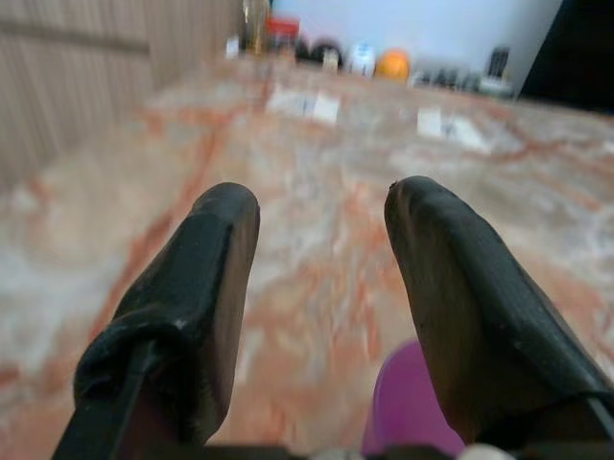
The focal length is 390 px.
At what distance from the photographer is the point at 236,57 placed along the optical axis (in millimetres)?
741

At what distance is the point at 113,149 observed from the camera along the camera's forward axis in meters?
0.41

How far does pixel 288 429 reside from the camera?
20.0 centimetres

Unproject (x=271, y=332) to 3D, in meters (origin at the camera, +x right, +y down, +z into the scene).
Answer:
(-0.022, 0.067, 0.248)

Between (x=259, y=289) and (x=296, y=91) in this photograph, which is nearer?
(x=259, y=289)

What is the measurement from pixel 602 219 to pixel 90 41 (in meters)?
0.91

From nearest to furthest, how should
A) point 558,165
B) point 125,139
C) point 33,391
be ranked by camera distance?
1. point 33,391
2. point 125,139
3. point 558,165

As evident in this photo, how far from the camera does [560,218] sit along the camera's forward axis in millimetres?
409

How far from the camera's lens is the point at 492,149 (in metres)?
0.54

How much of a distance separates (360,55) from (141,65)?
666mm

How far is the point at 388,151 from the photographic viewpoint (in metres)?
0.48

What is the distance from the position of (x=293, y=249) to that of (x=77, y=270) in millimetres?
157

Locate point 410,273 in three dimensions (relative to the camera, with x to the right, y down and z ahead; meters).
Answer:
(0.024, 0.011, 0.088)

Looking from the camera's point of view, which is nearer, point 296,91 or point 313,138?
point 313,138

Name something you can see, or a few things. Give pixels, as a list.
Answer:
- cup (409, 407)

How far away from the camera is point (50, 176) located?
0.36 metres

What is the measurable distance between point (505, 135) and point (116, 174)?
53.9 centimetres

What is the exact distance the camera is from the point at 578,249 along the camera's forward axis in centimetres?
36.6
